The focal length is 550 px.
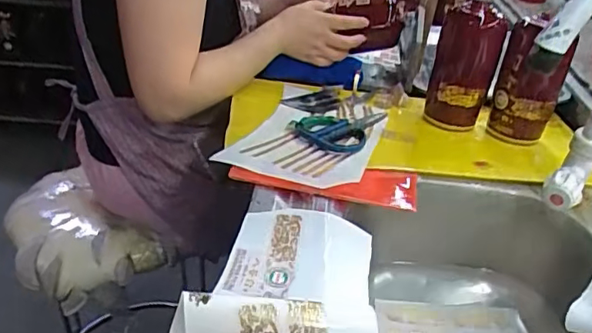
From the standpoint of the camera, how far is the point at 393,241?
719 millimetres

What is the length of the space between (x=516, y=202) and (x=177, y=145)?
0.486 metres

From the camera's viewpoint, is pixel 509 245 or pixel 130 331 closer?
pixel 509 245

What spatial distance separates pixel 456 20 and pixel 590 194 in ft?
1.010

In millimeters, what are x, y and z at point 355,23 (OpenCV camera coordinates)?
(92, -222, 850)

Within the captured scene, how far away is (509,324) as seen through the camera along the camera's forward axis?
64.8 cm

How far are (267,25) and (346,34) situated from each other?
14.0cm

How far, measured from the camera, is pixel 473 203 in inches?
27.08

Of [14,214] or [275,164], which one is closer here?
[275,164]

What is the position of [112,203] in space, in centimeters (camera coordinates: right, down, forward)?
(-30.1, 6.1, 90.6)

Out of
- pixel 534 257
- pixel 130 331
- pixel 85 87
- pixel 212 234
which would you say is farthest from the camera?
pixel 130 331

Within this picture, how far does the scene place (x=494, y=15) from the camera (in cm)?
74.9

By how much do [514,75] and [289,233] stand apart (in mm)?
415

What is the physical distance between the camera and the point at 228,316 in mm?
376

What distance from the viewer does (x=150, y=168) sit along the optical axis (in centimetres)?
82.9

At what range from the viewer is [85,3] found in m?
0.720

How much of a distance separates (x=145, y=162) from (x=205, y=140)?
9.9 centimetres

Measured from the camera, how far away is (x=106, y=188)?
2.927 ft

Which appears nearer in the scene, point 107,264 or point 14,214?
point 107,264

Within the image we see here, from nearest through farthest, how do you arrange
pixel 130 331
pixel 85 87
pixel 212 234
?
pixel 85 87 → pixel 212 234 → pixel 130 331

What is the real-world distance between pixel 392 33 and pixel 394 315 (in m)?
0.491

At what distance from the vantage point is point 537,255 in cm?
67.6

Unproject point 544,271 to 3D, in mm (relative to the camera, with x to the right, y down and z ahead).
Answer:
(312, 132, 675)
